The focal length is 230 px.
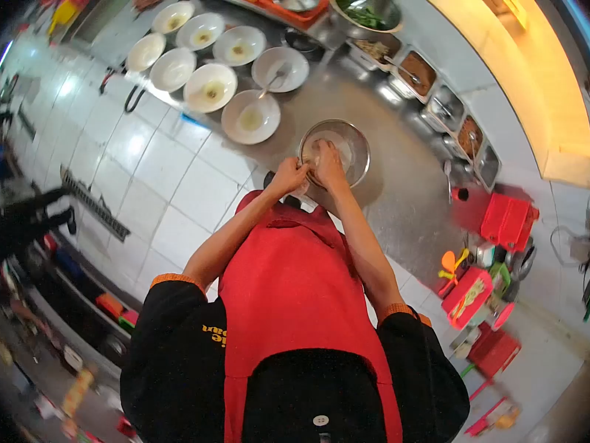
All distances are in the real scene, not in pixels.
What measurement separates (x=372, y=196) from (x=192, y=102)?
2.179 ft

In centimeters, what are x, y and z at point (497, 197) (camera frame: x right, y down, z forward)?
(89.2, -10.8, 70.0)

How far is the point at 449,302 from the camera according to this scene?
0.880 m

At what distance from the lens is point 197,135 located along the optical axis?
4.448 ft

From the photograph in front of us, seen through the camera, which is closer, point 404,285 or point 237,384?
point 237,384

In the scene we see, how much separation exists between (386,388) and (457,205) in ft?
2.850

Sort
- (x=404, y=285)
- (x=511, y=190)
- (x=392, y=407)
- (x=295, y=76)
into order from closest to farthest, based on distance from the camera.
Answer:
1. (x=392, y=407)
2. (x=295, y=76)
3. (x=511, y=190)
4. (x=404, y=285)

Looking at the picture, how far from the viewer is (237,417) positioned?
0.444ft

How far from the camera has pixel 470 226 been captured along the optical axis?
83.4 cm

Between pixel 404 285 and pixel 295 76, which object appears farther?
pixel 404 285

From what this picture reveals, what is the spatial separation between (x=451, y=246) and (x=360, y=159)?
60.3 centimetres

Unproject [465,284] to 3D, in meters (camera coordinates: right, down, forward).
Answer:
(0.855, 0.319, 0.875)

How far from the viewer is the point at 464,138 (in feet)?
2.040

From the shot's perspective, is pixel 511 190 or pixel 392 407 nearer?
pixel 392 407

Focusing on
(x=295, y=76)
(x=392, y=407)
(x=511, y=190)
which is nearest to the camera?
(x=392, y=407)

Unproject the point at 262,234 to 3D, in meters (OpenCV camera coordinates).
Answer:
(-0.068, 0.027, 0.470)

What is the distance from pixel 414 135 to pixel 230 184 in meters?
1.146

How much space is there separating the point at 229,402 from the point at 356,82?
867 millimetres

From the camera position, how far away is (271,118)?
59.2cm

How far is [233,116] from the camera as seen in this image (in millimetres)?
610

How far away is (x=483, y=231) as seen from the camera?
2.572ft

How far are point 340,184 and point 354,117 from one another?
1.048 ft

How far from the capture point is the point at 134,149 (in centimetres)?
132.9
